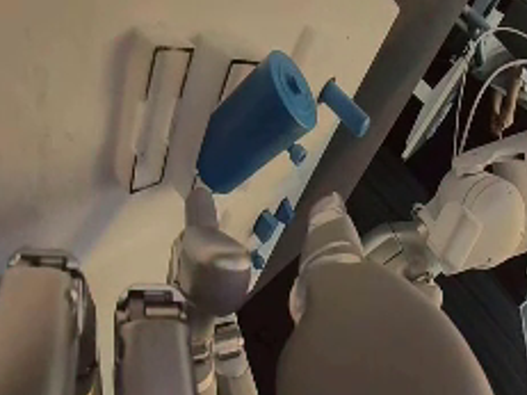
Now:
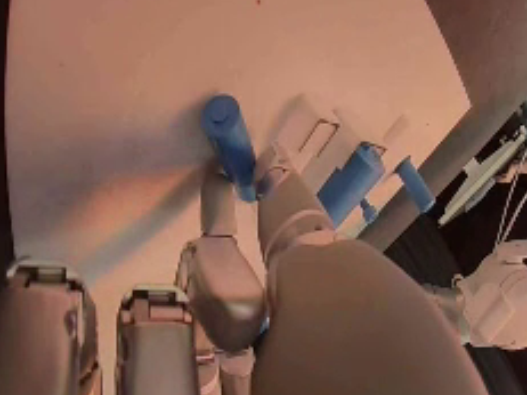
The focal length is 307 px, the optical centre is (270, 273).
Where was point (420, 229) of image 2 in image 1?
[385, 169]
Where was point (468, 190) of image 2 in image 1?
[426, 117]
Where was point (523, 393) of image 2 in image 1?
[514, 303]
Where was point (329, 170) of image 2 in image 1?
[210, 111]
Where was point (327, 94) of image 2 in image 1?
[179, 20]
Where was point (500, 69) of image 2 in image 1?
out of view
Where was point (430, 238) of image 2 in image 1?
[396, 175]
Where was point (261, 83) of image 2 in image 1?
[72, 32]
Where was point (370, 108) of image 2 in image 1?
[254, 26]
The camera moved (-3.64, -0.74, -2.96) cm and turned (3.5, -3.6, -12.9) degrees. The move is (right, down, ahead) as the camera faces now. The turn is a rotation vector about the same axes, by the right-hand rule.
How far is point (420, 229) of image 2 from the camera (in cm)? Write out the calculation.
Match in image 1: (385, 169)
Lens distortion: too large to triangulate
Estimated depth ≈ 218.5 cm
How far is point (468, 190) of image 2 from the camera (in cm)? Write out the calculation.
Match in image 1: (426, 117)
Lens distortion: too large to triangulate
Estimated depth ≈ 144.9 cm
